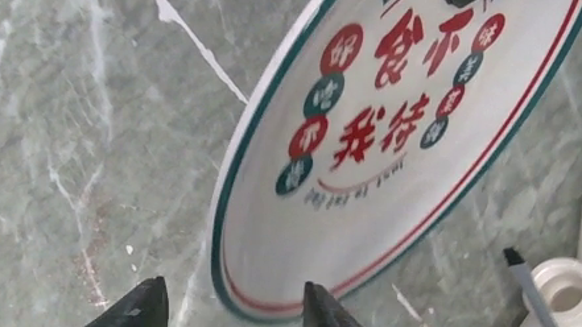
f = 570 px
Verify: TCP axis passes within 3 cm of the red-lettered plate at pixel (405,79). No
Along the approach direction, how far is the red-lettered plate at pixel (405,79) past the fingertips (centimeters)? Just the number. 9.2
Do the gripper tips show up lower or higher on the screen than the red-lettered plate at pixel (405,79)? Lower
